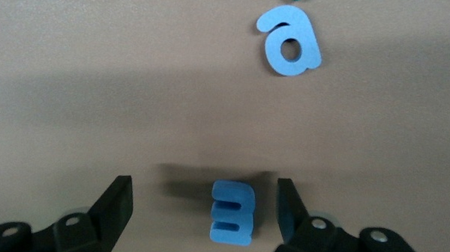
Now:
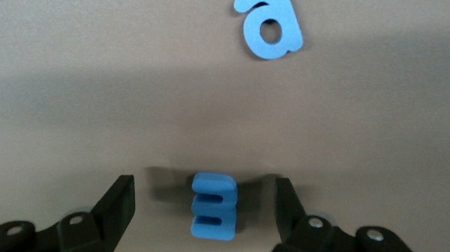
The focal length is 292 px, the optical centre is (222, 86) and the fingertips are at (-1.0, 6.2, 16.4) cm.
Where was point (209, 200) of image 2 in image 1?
[228, 207]
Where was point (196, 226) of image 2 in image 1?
[215, 232]
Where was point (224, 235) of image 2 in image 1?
[241, 241]
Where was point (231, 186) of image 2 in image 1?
[249, 195]
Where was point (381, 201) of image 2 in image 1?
[385, 204]
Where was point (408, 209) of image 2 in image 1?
[412, 212]
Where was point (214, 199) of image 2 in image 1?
[233, 207]
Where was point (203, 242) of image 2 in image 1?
[219, 245]
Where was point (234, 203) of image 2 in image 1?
[251, 210]
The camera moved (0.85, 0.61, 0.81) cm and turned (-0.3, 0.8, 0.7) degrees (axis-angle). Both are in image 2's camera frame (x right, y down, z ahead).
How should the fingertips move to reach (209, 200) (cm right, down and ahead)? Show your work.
Match in image 1: (228, 207)
Lens distortion: small
With the camera's turn undone = (228, 207) rotated by (0.3, -0.8, -0.7) degrees = (225, 205)
Parallax in x = 225 − 209 = 16 px
Pixels from centre = 225 − 222 = 3 px
Depth = (focal length × move right − pixels from centre × move ahead) / parallax = (292 × 0.85 − 3 × 0.81) / 16 = (248.2 − 2.43) / 16 = 245.77 / 16 = 15.4 cm
Right of the camera = (x − centre x) × depth / focal length = (209 − 222) × 15.4 / 292 = -0.7 cm
Down from the camera = (y − centre y) × depth / focal length = (200 − 86) × 15.4 / 292 = 6.0 cm
Offset = (right, down, depth) − fingertips = (-0.7, 6.0, 15.4) − (-1.0, 6.2, 16.4) = (0.3, -0.2, -1.0) cm
If I closed now, would that point be between the fingertips? yes
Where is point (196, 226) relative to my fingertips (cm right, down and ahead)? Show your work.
Match in image 1: (215, 232)
Lens distortion: small
With the camera's turn undone = (215, 232) rotated by (0.3, -0.8, -0.7) degrees = (213, 230)
Parallax in x = 213 − 196 = 17 px
Pixels from centre = 213 − 222 = -9 px
Depth = (focal length × move right − pixels from centre × move ahead) / parallax = (292 × 0.85 − (-9) × 0.81) / 17 = (248.2 − (-7.29)) / 17 = 255.49 / 17 = 15.0 cm
Right of the camera = (x − centre x) × depth / focal length = (196 − 222) × 15.0 / 292 = -1.3 cm
Down from the camera = (y − centre y) × depth / focal length = (226 − 86) × 15.0 / 292 = 7.2 cm
Offset = (right, down, depth) − fingertips = (-1.3, 7.2, 15.0) − (-1.0, 6.2, 16.4) = (-0.3, 1.0, -1.4) cm
If I closed now, would that point be between the fingertips? yes
